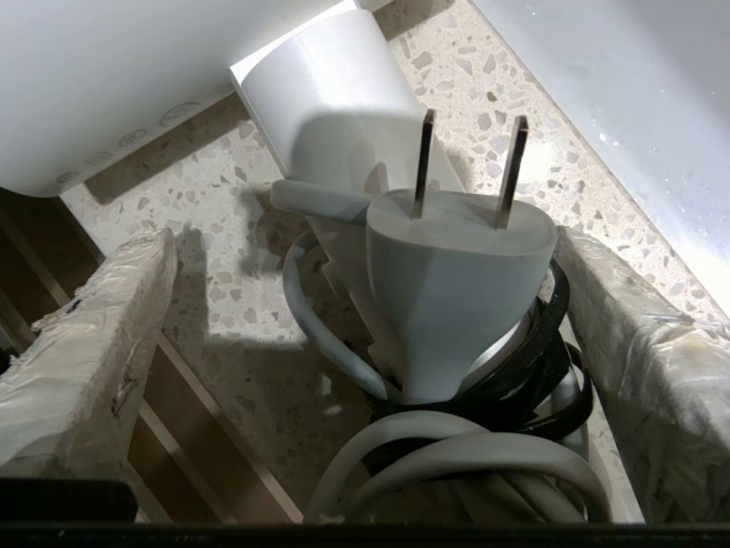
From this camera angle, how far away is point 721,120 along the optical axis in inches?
9.91

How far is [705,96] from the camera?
0.827ft

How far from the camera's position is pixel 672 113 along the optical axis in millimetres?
244

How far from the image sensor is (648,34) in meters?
0.253

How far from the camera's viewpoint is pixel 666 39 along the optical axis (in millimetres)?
252
